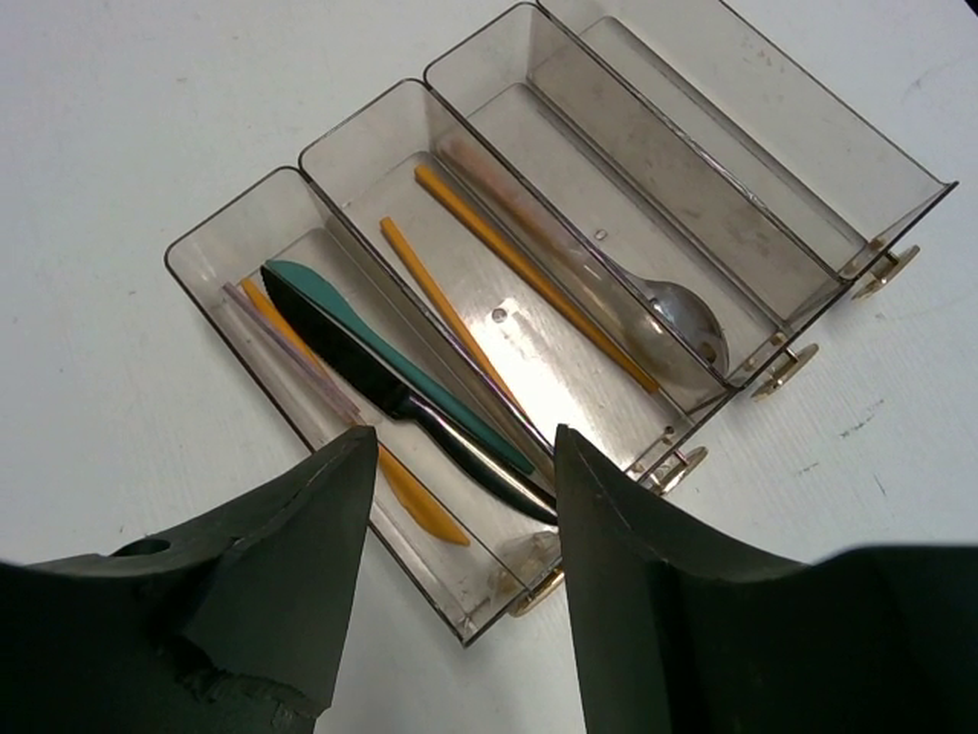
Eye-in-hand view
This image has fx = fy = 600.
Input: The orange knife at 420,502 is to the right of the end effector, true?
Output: No.
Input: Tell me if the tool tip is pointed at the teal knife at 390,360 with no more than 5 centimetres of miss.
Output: No.
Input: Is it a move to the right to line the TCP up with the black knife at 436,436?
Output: No.
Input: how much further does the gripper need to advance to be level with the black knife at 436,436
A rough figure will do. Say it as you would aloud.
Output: Nine centimetres.
